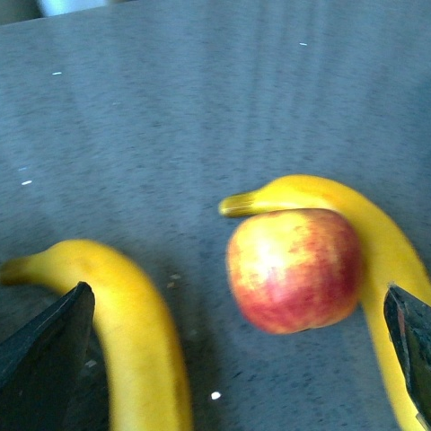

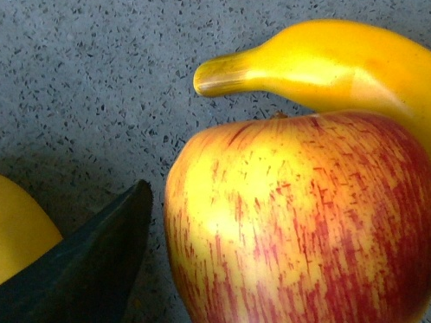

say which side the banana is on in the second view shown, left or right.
Right.
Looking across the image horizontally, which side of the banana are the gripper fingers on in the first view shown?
Right.
